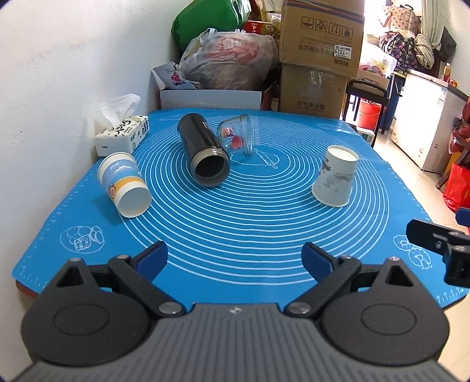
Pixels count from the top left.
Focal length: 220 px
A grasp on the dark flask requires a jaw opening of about 5.6 cm.
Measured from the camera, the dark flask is 31.7 cm away.
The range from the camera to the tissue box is 39.6 cm.
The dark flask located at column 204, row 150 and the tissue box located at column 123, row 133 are 20.7 cm apart.
